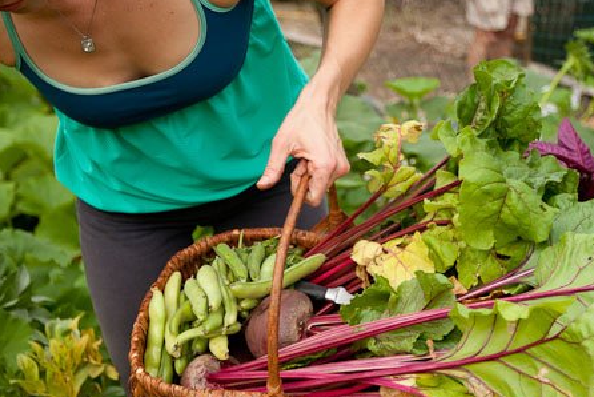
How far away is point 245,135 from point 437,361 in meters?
0.85

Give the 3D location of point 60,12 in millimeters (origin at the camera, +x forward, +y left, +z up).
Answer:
(1861, 400, 315)

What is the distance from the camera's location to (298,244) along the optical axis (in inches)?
69.4

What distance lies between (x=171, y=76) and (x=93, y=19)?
161mm

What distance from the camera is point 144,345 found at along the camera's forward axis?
5.12ft

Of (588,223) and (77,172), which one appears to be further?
(77,172)

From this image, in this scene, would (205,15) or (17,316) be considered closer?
(205,15)

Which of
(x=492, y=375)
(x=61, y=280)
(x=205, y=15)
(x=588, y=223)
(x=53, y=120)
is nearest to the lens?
(x=492, y=375)

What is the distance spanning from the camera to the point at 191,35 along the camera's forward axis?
1.91 m

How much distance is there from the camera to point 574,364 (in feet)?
3.85

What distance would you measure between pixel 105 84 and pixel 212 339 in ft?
1.89

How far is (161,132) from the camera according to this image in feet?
6.57

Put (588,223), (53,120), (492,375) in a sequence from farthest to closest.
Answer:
(53,120) → (588,223) → (492,375)

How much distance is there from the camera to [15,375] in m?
2.13

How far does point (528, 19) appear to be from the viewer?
6686 mm

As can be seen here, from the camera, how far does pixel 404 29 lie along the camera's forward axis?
27.8 feet

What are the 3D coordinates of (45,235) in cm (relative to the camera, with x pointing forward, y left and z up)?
(342, 78, -11)

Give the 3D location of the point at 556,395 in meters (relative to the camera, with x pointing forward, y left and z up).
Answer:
(1.18, -0.29, -0.22)

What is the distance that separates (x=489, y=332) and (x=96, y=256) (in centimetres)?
108

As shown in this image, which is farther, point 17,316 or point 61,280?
point 61,280

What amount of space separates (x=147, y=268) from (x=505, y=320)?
1.02 m

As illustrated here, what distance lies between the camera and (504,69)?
5.34ft

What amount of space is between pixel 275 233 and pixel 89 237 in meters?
0.53
